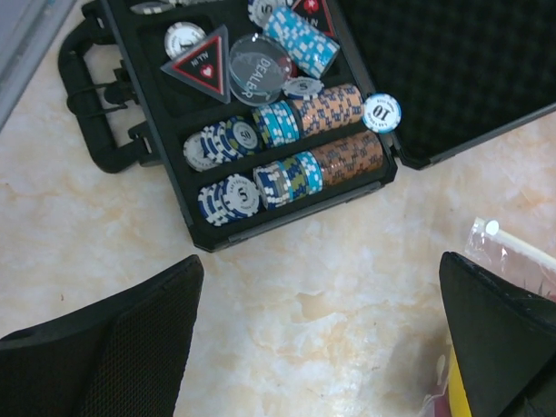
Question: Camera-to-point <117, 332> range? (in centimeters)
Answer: The depth is 8.8cm.

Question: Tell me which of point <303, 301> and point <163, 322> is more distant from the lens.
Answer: Farther: point <303, 301>

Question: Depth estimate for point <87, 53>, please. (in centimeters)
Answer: Around 39.5cm.

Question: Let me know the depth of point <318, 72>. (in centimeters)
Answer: 37.5cm.

